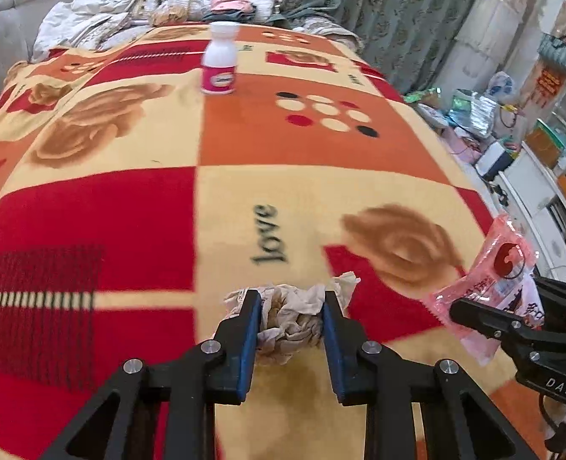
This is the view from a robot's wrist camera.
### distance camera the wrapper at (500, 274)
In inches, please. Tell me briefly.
The wrapper at (500, 274) sits about 4.9 inches away.

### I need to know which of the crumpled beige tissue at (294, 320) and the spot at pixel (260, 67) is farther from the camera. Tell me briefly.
The spot at pixel (260, 67) lies farther out.

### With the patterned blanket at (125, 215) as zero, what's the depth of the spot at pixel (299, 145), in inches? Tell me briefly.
The spot at pixel (299, 145) sits 3.7 inches further back.

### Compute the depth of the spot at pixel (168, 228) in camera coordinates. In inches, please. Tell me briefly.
It's 7.3 inches away.

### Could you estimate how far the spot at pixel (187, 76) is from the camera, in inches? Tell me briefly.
Maybe 13.3 inches.

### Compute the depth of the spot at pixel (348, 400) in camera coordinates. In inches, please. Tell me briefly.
About 2.3 inches.

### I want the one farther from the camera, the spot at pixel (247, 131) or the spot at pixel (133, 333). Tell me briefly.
The spot at pixel (247, 131) is farther.

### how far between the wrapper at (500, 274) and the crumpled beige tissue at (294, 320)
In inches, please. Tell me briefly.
Roughly 5.6 inches in a straight line.

